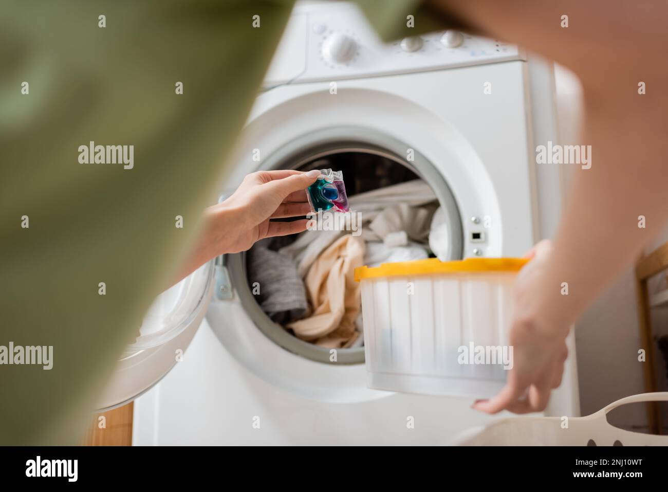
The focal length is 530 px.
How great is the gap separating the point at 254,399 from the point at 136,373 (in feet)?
0.78

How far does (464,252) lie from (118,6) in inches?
28.5

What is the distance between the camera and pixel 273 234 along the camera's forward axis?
31.3 inches

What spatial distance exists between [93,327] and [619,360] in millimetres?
1411

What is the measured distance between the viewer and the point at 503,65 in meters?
0.91

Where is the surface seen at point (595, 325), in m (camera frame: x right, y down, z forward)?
(0.67, 0.20, 1.37)

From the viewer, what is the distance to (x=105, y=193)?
0.22m

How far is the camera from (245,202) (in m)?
0.67

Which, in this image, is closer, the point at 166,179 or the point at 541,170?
the point at 166,179

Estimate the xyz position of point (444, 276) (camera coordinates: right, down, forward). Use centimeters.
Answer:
(12, 3, 60)

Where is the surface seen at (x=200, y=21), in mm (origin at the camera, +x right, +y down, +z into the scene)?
(-57, -95, 226)

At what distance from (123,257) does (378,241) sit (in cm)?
93

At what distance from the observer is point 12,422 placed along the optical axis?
21cm

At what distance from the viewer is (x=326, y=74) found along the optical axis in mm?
960

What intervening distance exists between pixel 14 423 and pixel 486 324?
0.47 metres

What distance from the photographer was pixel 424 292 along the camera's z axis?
0.61 m

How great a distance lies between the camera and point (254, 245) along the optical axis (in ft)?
3.46

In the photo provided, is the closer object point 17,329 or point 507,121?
point 17,329

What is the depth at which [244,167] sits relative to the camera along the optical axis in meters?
0.97

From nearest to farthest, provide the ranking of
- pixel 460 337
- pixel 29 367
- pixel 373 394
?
pixel 29 367, pixel 460 337, pixel 373 394

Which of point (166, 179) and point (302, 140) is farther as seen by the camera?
point (302, 140)

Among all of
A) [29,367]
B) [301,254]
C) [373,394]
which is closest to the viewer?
[29,367]
